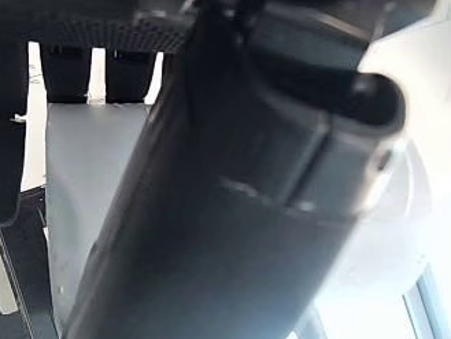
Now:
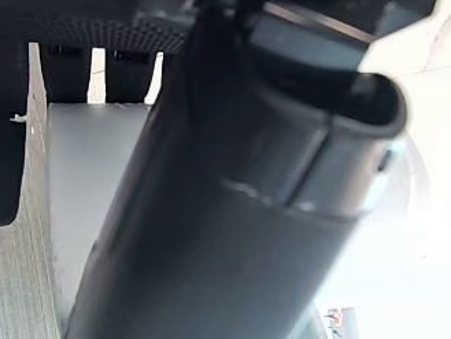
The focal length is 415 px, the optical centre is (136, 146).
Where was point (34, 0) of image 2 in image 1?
on the gripper
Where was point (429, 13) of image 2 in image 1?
on the gripper
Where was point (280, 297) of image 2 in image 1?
on the gripper
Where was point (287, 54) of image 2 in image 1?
on the gripper
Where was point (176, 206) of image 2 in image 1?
on the gripper
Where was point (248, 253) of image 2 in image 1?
on the gripper
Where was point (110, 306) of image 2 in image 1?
on the gripper
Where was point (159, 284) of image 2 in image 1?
on the gripper
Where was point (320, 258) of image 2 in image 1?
on the gripper
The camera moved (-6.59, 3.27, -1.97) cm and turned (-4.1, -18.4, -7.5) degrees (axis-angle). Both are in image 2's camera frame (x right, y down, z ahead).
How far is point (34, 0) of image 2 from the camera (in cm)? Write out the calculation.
Match in image 1: it moves with the camera, so can't triangulate
Depth by eye ≈ 5.4 cm
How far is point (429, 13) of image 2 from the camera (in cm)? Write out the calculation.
Match in image 1: it moves with the camera, so can't triangulate
Depth by eye ≈ 5.6 cm
